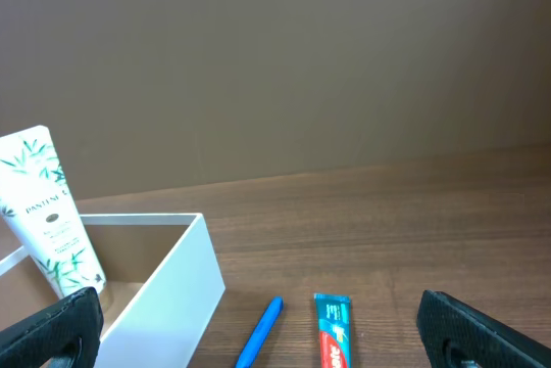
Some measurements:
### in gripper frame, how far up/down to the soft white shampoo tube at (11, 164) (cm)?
down: 3.6 centimeters

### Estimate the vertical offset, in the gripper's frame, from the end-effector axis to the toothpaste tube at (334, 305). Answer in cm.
down: 16.7 centimeters

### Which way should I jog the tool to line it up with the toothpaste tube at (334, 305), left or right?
right

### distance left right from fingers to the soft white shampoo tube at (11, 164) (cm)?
left: 23.3 centimeters

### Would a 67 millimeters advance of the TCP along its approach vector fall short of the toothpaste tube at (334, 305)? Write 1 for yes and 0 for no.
1

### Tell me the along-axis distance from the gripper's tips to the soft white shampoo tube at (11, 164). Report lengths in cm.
around 20.2 centimeters

